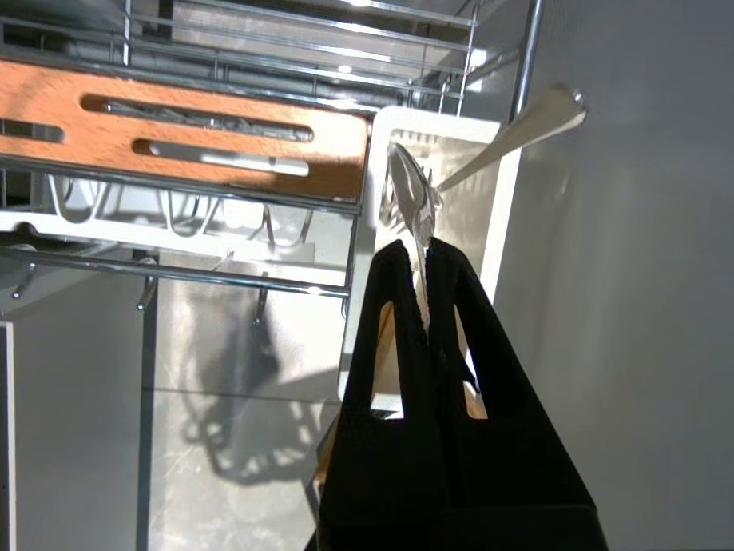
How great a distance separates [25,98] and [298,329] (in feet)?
1.96

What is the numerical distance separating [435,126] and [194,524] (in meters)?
0.88

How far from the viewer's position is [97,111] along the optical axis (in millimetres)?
288

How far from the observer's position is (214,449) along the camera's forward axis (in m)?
0.88

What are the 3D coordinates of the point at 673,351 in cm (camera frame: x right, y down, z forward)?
(11.5, 2.9, 19.3)

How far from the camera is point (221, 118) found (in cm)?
29.1

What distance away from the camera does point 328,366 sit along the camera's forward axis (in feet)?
2.81

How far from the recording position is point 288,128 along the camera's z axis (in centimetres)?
29.4

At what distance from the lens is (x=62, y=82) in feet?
0.93

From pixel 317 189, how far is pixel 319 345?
1.898 feet

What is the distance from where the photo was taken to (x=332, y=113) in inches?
11.38

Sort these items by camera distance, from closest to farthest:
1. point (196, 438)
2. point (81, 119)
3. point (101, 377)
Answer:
1. point (81, 119)
2. point (101, 377)
3. point (196, 438)

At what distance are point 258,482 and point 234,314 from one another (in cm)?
30.0

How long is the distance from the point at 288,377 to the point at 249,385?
65 mm

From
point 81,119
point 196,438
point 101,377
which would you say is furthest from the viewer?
point 196,438

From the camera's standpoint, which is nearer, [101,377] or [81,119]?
[81,119]

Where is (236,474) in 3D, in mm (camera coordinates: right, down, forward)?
(-226, 342, 893)

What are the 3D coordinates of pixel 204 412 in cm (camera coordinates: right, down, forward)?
(-27.1, 22.7, 86.5)

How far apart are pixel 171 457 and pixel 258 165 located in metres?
0.75

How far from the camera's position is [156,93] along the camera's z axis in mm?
286

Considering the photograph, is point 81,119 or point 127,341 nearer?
point 81,119

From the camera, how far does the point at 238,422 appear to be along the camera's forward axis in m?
0.87
